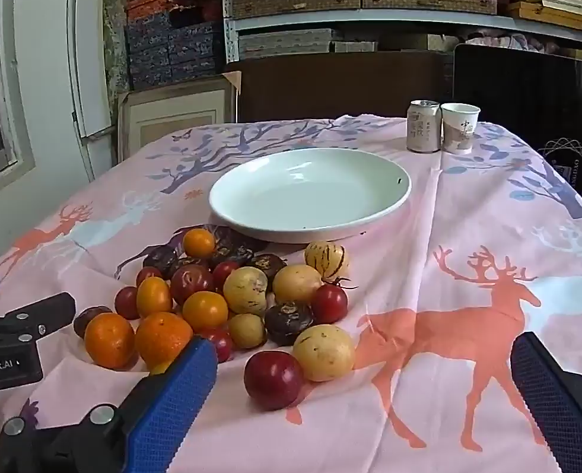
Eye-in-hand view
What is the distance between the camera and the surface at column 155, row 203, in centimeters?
About 54.2 centimeters.
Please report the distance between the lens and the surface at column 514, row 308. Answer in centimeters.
About 25.9 centimeters.
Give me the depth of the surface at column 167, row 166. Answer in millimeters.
About 696 millimeters.
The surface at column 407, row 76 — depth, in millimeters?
About 1257 millimeters.
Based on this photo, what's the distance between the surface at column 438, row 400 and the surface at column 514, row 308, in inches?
About 4.6 inches.
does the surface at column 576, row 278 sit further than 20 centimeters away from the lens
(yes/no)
Yes.
